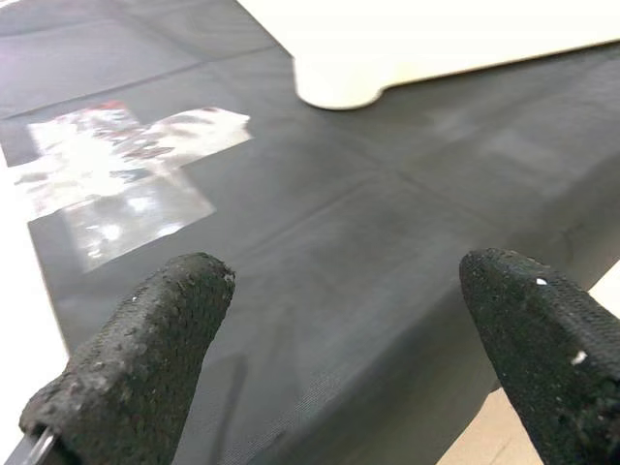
- In terms of depth, which comes first from the camera: pixel 279,198 or pixel 149,436?
- Pixel 149,436.
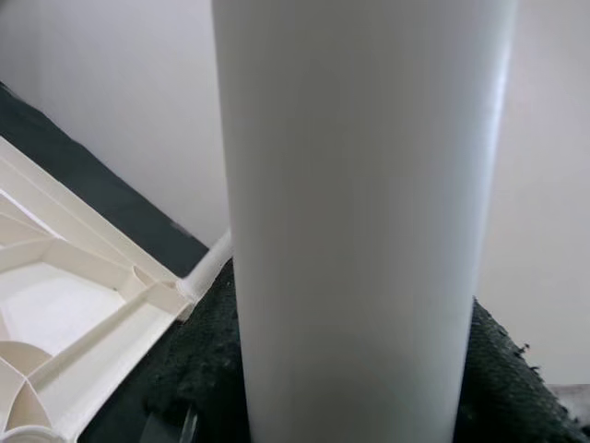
- In terms of depth, which comes first from the camera: pixel 172,143 or pixel 262,224?
- Pixel 262,224.
